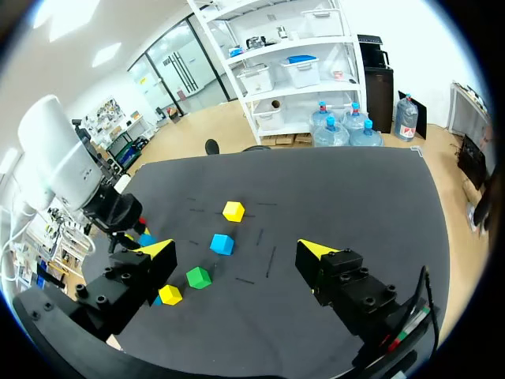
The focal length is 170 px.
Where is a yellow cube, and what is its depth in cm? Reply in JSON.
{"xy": [233, 211], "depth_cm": 32.7}
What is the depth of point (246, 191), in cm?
39.1
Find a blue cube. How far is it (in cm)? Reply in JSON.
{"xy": [222, 245], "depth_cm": 28.2}
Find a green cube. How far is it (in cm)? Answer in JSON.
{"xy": [199, 279], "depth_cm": 24.8}
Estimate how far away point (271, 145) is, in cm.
167.2
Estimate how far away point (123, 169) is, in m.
3.13
